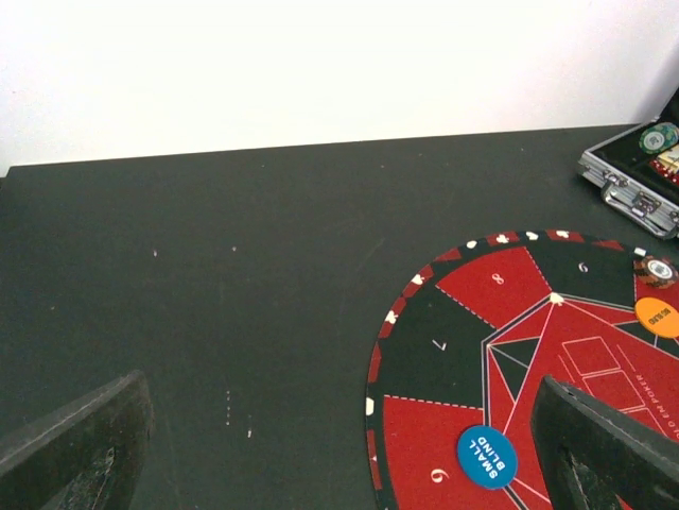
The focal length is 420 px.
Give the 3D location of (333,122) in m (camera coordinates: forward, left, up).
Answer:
(0.584, 0.010, 0.190)

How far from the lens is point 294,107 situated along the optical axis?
21.83 inches

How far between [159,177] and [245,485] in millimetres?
385

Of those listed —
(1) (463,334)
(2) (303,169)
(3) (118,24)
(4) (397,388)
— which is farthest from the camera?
(2) (303,169)

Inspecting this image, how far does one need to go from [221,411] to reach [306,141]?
1.280ft

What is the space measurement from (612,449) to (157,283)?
16.85 inches

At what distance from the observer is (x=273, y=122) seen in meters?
0.563

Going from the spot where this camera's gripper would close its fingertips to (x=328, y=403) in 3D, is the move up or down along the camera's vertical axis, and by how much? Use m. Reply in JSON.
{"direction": "down", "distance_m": 0.092}

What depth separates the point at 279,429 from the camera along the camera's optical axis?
0.341 m

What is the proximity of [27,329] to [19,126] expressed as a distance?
0.878 ft

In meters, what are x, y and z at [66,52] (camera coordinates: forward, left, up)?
(0.448, 0.300, 0.224)

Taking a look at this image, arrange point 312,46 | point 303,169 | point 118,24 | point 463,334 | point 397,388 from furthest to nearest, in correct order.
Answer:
point 303,169, point 312,46, point 118,24, point 463,334, point 397,388

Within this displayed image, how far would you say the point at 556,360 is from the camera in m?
0.399

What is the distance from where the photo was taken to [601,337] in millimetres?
420

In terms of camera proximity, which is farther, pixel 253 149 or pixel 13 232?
pixel 253 149

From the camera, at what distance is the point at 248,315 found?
0.409m

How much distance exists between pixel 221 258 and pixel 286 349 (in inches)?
5.20

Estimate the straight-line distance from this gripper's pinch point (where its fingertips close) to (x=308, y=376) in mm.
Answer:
288

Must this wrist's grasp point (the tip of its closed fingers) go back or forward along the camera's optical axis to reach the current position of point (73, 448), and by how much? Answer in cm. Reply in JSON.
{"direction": "back", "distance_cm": 2.6}

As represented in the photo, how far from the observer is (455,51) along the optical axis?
0.546 meters

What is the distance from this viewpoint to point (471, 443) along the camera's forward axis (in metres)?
0.341

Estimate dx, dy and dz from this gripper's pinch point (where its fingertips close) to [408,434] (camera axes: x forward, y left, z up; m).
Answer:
(0.250, -0.056, -0.114)

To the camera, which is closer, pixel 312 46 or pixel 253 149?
pixel 312 46

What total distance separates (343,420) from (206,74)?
42.0cm

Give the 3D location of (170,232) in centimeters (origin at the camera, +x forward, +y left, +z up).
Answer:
(47.3, 19.5, 2.9)

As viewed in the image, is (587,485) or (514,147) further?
(514,147)

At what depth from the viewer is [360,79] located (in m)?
0.545
